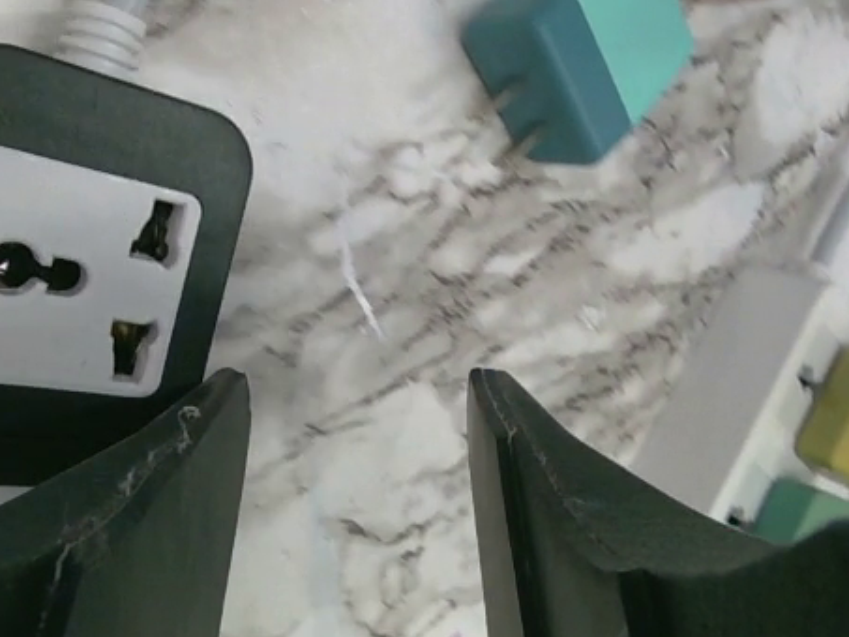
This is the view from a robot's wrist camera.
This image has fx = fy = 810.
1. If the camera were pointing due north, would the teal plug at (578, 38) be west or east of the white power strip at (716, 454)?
west
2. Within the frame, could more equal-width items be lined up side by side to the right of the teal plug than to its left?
no
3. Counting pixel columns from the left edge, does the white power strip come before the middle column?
no
